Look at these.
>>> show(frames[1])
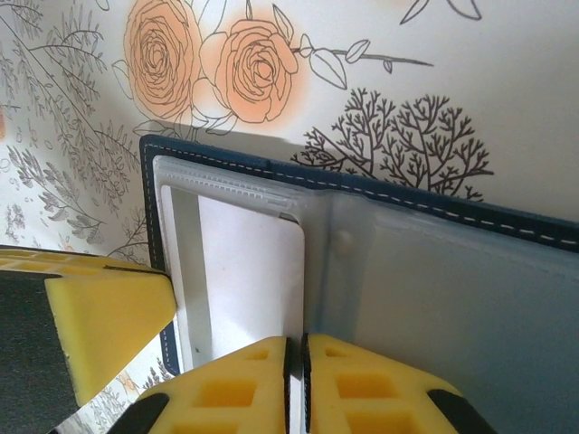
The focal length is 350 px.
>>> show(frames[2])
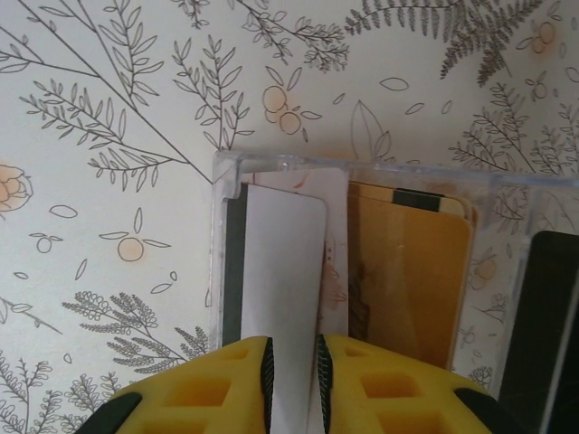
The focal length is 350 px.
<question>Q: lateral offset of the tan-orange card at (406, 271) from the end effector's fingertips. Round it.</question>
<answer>3 cm right, more or less.</answer>
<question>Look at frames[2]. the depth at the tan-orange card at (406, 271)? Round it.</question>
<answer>Close to 8 cm.</answer>
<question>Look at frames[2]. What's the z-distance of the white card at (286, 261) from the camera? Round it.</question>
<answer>About 10 cm from the camera.</answer>
